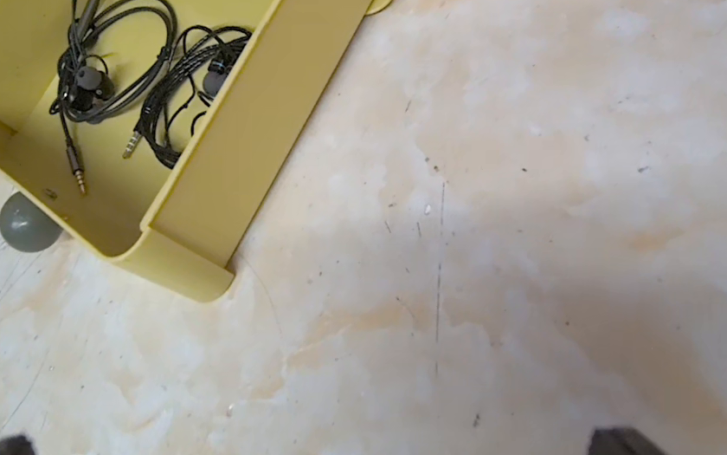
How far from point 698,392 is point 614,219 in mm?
55

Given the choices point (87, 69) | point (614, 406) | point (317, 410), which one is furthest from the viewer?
point (87, 69)

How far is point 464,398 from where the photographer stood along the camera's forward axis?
0.685 feet

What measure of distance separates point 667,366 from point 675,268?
29mm

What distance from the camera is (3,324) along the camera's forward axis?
29.1 cm

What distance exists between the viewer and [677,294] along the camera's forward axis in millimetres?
199

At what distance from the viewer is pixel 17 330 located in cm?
28.7

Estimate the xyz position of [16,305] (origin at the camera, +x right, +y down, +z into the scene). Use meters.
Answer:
(-0.181, 0.037, 0.293)

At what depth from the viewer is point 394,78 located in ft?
0.865

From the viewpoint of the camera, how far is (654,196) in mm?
211

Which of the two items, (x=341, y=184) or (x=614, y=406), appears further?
(x=341, y=184)

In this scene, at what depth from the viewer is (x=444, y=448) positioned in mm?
206

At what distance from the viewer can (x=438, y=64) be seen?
0.258 m

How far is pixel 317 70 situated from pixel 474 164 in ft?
0.260

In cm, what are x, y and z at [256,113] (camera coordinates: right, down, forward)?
(-4.4, -4.5, 23.3)

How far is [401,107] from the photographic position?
25.7cm

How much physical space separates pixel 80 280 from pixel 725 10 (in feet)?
0.990

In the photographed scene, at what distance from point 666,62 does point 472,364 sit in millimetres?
128

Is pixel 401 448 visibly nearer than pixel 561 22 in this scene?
Yes

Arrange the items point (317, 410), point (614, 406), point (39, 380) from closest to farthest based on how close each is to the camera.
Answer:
point (614, 406), point (317, 410), point (39, 380)

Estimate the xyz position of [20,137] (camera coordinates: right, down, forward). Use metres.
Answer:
(-0.212, -0.052, 0.336)

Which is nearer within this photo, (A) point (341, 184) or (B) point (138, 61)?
(A) point (341, 184)

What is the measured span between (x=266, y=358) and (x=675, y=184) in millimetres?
161
